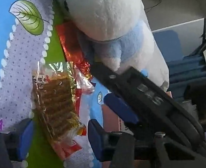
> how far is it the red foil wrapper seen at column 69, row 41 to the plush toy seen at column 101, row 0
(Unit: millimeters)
70 mm
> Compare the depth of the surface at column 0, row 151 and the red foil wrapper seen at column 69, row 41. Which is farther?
The red foil wrapper seen at column 69, row 41
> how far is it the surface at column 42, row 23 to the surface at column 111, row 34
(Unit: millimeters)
91 mm
